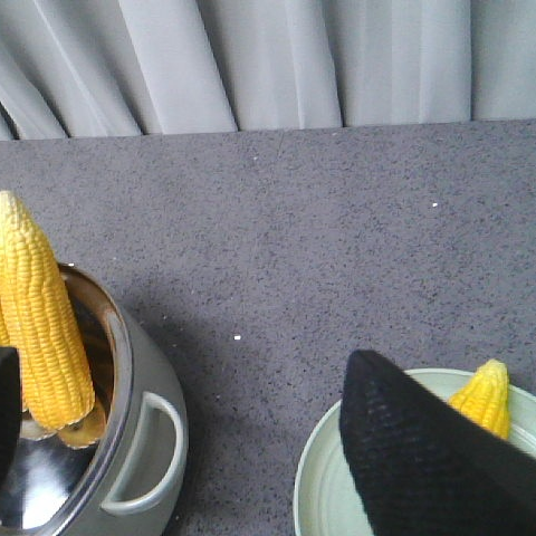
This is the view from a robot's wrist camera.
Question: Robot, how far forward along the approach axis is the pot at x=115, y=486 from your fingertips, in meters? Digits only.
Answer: 0.149

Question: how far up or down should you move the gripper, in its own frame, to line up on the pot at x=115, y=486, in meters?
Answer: down by 0.168

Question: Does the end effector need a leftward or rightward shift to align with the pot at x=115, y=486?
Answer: left

